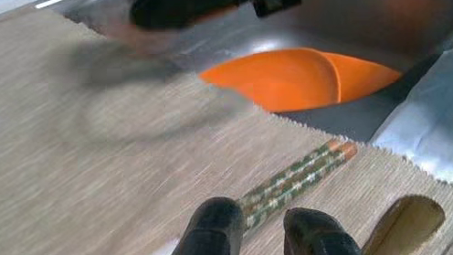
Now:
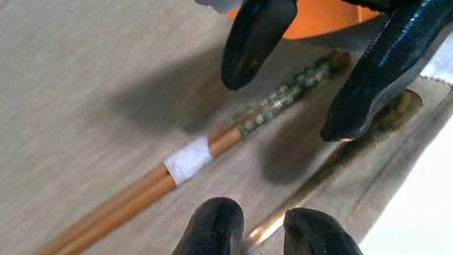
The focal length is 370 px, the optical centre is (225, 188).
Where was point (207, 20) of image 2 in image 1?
[190, 87]
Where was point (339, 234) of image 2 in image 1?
on the gripper
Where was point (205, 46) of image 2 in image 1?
[187, 117]
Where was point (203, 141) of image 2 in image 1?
hidden
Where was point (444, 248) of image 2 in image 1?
out of view
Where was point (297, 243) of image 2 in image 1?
on the gripper
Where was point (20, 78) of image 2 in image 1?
out of view
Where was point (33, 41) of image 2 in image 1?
out of view
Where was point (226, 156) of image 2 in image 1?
out of view
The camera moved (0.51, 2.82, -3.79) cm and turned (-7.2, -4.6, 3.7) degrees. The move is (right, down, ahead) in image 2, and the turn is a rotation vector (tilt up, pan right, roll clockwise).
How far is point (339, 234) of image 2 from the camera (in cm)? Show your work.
Match in image 1: it moves with the camera, so can't triangulate
Depth by eye ≈ 8.2 cm
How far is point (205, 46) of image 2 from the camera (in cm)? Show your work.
Match in image 1: (187, 117)
Lens distortion: small
Corrected for the turn = (187, 117) rotated by (7.2, 4.6, -3.7) degrees = (210, 70)
Disparity in y = 70 − 46 = 24 px
Pixels from centre = 70 − 188 = -118 px
Depth = (focal length × move down − pixels from centre × move ahead) / disparity = (370 × 2.82 − (-118) × (-3.79)) / 24 = (1043.4 − 447.22) / 24 = 596.18 / 24 = 24.8 cm
